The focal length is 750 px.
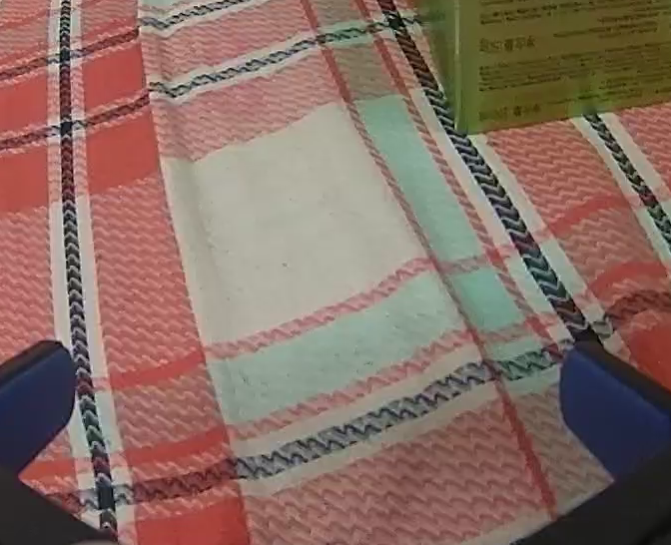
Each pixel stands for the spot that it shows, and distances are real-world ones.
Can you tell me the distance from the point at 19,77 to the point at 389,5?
0.170 metres

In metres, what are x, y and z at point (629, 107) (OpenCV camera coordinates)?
(0.108, -0.058, 0.252)

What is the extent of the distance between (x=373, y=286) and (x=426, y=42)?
0.115 meters

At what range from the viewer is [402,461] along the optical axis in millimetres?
193

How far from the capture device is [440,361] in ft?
0.677

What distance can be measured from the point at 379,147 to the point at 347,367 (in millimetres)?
84

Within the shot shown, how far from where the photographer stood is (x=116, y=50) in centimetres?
30.9

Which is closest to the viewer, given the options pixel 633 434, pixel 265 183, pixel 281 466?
pixel 633 434

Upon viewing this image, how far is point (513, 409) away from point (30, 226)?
0.591ft

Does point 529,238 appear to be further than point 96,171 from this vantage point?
No

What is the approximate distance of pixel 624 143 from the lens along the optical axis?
245 mm

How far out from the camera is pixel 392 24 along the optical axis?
0.959 ft

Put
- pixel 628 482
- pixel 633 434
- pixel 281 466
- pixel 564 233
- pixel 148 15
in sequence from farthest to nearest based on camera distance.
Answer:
pixel 148 15 > pixel 564 233 > pixel 281 466 > pixel 633 434 > pixel 628 482

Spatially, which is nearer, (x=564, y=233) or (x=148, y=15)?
(x=564, y=233)

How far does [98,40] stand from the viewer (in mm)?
315

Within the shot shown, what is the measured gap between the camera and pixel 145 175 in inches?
10.40

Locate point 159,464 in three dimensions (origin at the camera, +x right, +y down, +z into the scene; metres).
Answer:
(-0.049, 0.055, 0.202)

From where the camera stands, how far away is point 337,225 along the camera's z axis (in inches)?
9.43

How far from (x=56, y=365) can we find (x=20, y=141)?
0.194m

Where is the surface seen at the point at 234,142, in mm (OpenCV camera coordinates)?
(-37, -47, 268)

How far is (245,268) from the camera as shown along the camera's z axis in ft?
0.775

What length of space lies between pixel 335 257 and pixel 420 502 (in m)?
0.083

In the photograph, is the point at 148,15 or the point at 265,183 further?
the point at 148,15
